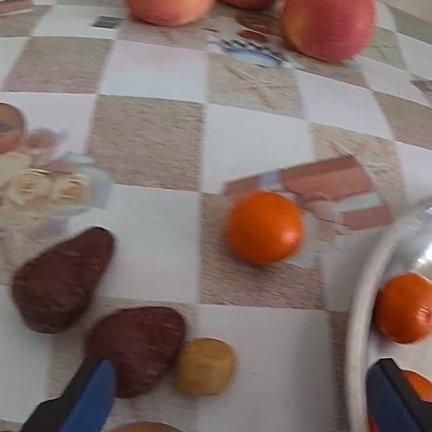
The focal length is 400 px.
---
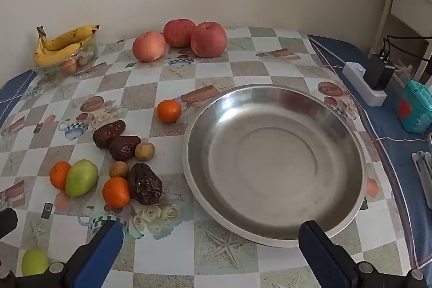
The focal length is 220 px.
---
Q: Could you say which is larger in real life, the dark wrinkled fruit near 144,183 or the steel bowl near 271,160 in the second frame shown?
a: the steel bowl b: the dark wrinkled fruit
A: a
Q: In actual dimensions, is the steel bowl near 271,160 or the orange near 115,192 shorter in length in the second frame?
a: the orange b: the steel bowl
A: a
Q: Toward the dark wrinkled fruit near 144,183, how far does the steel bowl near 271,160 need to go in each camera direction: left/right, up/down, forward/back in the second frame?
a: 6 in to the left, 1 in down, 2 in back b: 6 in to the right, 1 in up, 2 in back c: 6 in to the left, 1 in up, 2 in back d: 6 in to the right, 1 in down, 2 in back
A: a
